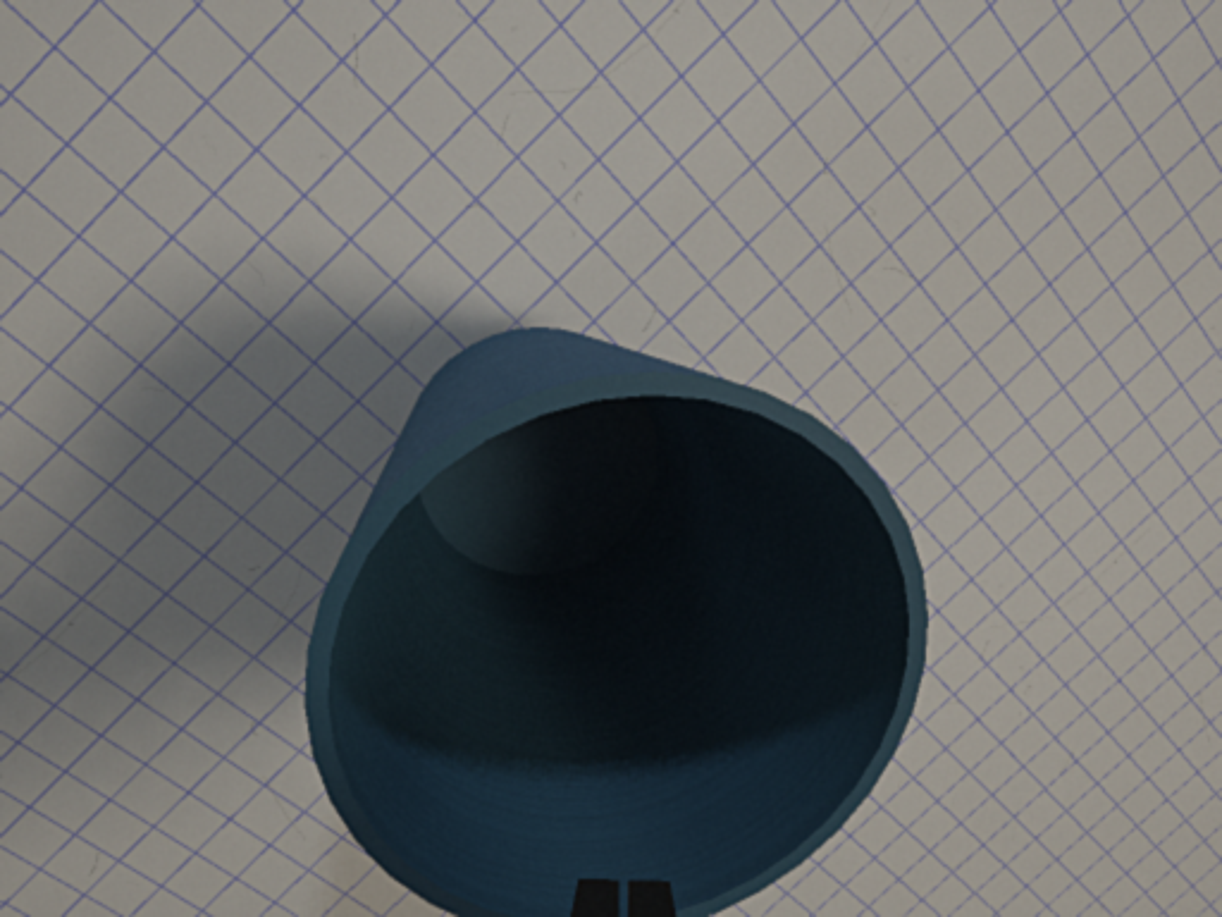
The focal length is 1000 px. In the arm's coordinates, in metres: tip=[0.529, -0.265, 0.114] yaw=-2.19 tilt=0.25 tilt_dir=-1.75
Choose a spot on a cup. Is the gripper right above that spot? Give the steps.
Cup: pixel (609, 634)
Going straight down, the gripper lands at: (512, 527)
Gap right in the picture ≈ 0.017 m
Gap up in the picture ≈ -0.016 m
Picture right, in the arm's axes = (cos(yaw), sin(yaw)) = (cos(-2.19), sin(-2.19)) = (-0.580, -0.814)
Picture up, in the arm's axes = (-sin(yaw), cos(yaw)) = (0.814, -0.580)
Move = gap right × picture right + gap up × picture up = 0.017 × (-0.580, -0.814) + (-0.016) × (0.814, -0.580) = (-0.023, -0.005) m
Goal = tip + move = (0.529, -0.265) + (-0.023, -0.005) = (0.506, -0.270) m
Distance to move = √((-0.023)² + (-0.005)²) = 0.024 m
Lined up (within 0.02 m)? 0.024 ≥ 0.02, so no
